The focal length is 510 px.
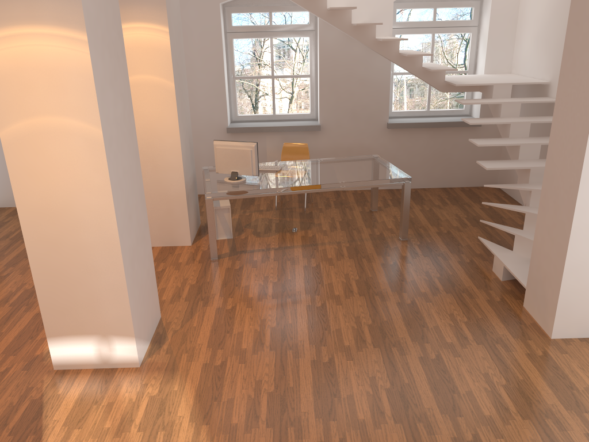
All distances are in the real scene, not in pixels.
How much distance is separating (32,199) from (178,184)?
7.70 feet

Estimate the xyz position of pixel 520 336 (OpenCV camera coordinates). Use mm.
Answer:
(1779, 909, 4019)

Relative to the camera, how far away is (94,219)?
11.0 ft

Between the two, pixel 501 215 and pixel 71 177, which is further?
pixel 501 215

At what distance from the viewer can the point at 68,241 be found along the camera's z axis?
3397 mm

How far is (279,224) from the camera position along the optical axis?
21.0 ft

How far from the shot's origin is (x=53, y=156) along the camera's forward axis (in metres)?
3.19

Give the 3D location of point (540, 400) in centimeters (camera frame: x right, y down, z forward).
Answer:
(161, 117, 334)

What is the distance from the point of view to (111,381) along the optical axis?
3.62 meters

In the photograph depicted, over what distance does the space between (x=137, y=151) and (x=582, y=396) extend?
3.56 metres

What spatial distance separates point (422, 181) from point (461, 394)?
4636 mm

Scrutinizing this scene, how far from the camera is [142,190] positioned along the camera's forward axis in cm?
398

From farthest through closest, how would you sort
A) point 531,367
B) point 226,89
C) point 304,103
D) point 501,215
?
1. point 304,103
2. point 226,89
3. point 501,215
4. point 531,367

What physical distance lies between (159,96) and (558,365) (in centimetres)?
432

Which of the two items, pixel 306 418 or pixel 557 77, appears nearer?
pixel 306 418

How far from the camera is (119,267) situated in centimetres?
347

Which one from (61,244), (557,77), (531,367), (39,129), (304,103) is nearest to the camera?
(39,129)

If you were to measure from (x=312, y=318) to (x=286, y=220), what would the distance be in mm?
2356

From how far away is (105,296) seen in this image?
11.6 ft

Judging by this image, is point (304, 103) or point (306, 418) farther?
point (304, 103)

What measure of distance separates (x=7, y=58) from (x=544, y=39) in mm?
5799

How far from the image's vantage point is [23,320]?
4419 mm

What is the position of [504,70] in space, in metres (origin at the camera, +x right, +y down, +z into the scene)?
(2.92, -2.09, 7.08)
